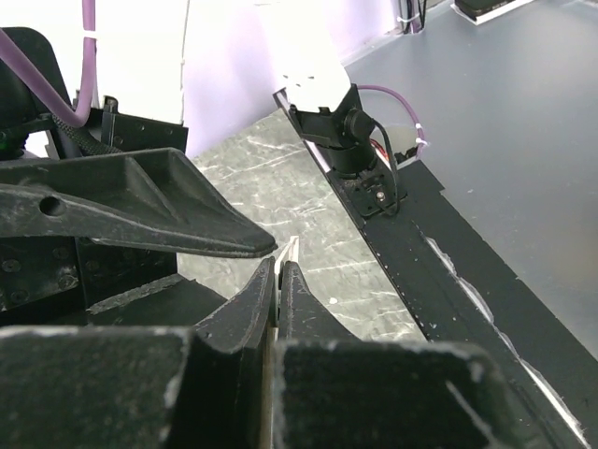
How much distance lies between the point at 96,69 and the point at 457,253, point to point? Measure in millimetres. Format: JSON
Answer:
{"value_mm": 396}
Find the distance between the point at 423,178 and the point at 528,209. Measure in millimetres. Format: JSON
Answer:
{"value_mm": 133}
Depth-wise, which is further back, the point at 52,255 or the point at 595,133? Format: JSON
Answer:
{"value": "point at 595,133"}
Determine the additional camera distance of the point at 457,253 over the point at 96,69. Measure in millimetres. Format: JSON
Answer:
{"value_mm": 191}
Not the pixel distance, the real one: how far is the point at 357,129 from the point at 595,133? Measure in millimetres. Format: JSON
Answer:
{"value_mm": 300}
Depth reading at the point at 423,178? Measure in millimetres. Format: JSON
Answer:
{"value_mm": 506}
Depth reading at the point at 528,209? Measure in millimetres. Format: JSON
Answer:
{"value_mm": 429}
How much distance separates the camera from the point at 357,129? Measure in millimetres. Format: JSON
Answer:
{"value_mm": 450}
